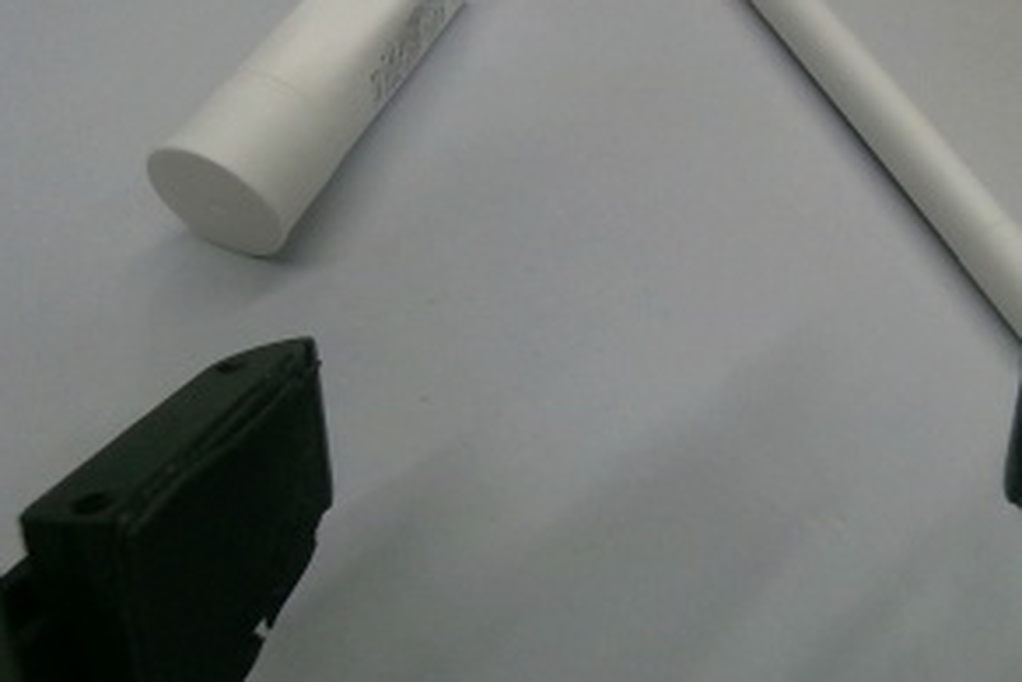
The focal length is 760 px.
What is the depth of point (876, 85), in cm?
16.9
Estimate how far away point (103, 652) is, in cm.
5.7
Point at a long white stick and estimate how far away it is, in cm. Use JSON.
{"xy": [901, 120], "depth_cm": 16.4}
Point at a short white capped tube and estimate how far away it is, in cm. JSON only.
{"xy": [313, 82], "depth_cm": 13.7}
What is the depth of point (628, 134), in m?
0.168
